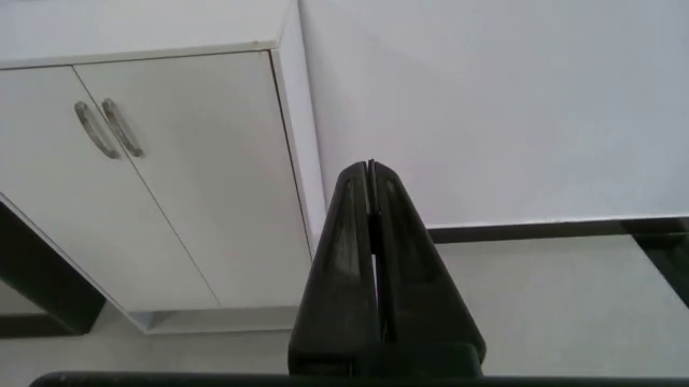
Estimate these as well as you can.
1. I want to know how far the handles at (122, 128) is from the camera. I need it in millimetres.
588 millimetres.
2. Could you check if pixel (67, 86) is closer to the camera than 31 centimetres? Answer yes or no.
No.
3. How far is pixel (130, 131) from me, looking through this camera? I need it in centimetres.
59.5 centimetres.
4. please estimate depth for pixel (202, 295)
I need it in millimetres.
1036 millimetres.
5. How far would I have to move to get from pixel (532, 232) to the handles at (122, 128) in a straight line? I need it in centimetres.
121.8 centimetres.
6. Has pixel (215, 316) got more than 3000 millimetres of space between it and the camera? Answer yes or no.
No.
